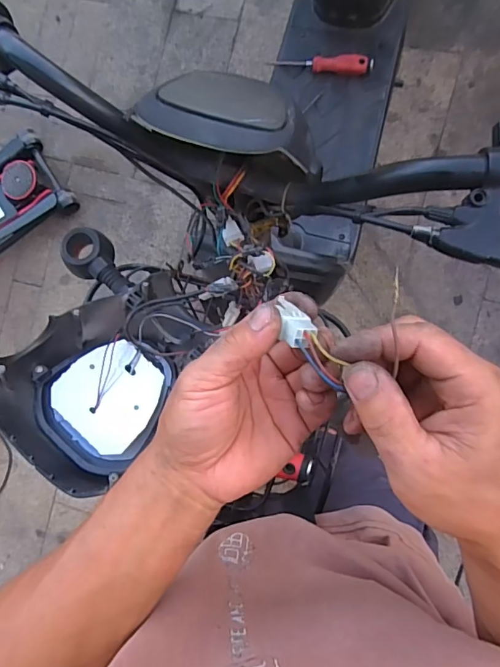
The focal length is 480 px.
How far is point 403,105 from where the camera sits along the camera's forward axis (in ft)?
3.803

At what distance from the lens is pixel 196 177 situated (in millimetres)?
434

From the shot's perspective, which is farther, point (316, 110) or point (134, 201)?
point (134, 201)

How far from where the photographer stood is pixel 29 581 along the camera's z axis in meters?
0.272

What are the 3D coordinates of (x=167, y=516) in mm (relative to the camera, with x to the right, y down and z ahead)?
(-46, 103, 268)

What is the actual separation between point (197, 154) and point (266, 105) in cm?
8.7

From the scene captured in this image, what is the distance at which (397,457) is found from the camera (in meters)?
0.214

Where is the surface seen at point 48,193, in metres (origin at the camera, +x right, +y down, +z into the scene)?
(-0.547, -0.380, 1.296)

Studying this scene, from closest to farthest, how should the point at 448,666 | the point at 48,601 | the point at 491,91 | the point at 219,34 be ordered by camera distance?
the point at 448,666
the point at 48,601
the point at 491,91
the point at 219,34

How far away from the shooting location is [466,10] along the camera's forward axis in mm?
1123

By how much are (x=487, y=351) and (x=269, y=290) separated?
892 mm

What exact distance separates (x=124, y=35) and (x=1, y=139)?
1.509 ft

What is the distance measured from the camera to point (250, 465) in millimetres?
270

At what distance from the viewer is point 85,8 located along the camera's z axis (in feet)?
4.328

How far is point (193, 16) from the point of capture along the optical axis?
4.168ft

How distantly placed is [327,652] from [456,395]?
0.544 feet

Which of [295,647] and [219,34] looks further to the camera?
[219,34]

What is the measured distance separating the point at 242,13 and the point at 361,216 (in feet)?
3.869

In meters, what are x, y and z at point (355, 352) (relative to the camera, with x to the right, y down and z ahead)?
(0.051, 0.009, 0.229)

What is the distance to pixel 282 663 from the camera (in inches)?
10.45

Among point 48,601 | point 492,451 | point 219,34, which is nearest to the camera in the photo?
point 492,451

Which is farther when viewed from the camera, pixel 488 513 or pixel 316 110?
pixel 316 110

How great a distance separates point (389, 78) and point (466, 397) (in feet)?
2.764
